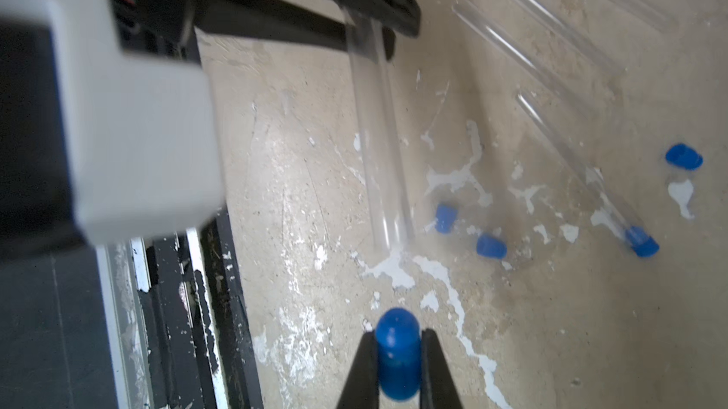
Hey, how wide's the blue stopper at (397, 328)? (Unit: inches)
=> My estimate is 0.5 inches.
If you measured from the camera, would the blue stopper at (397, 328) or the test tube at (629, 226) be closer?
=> Going with the blue stopper.
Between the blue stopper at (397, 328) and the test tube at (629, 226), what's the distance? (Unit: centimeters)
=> Around 24.4 centimeters, point to point.
